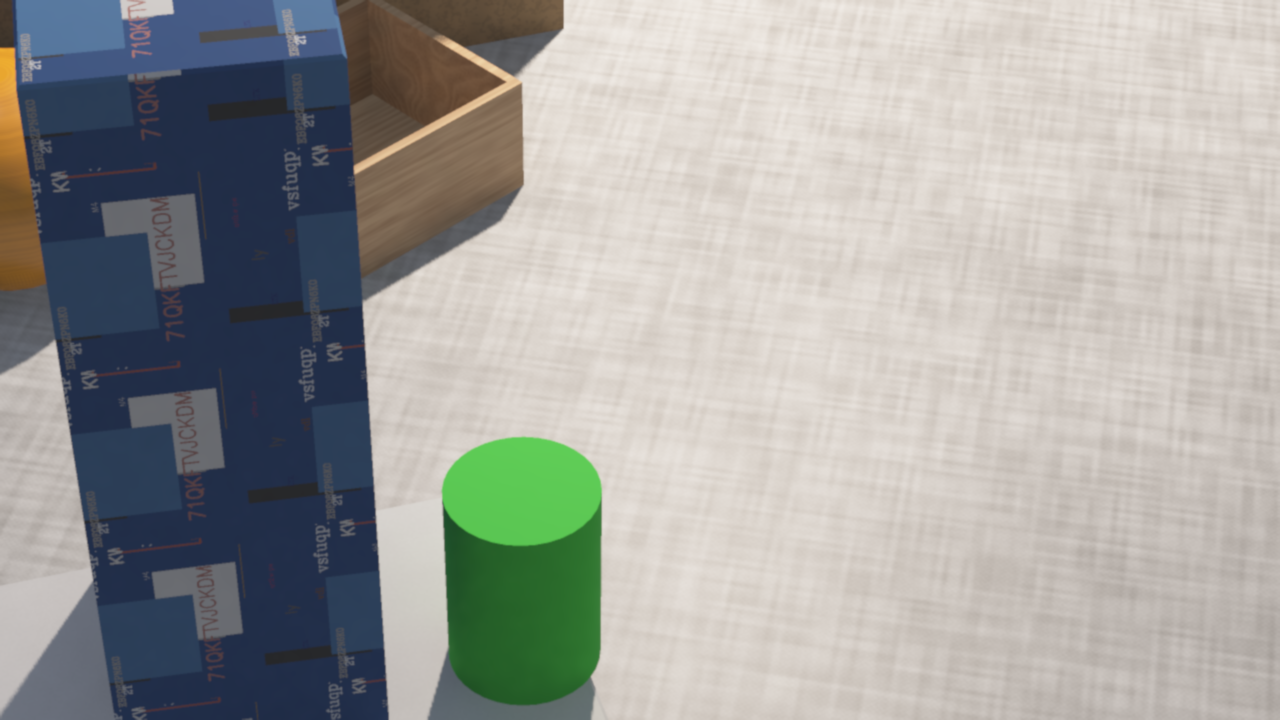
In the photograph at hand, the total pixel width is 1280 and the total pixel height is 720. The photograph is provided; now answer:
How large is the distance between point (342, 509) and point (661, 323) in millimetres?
330

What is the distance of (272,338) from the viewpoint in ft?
1.944

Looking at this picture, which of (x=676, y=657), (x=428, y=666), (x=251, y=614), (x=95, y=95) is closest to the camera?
(x=95, y=95)

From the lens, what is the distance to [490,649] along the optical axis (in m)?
0.672

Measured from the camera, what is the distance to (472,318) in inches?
37.29

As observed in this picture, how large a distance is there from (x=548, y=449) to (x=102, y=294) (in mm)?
136

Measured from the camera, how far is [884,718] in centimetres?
80.9

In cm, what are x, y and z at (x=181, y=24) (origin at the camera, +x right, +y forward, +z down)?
(-9.2, 55.8, -6.7)

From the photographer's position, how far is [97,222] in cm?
56.5

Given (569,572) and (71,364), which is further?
(569,572)

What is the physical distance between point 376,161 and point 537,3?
159 mm

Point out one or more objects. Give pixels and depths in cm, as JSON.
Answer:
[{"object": "cylinder", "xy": [523, 569], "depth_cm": 65.2}]

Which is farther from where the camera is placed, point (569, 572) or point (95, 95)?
point (569, 572)

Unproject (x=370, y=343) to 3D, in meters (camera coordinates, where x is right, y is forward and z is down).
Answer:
(-0.091, 0.936, -0.006)

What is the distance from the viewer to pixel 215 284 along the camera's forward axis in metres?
0.581

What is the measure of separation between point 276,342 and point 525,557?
3.57 inches

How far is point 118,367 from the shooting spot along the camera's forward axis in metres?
0.590

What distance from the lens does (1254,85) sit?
3.483 feet
